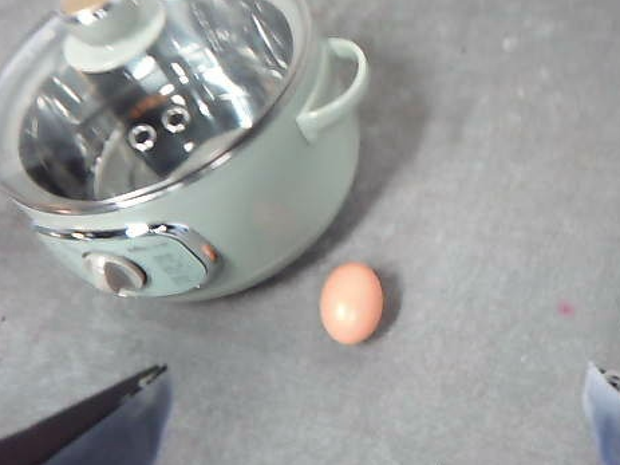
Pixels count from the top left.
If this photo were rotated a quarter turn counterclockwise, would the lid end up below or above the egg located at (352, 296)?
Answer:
below
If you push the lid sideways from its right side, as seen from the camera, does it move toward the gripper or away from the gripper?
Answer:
away from the gripper
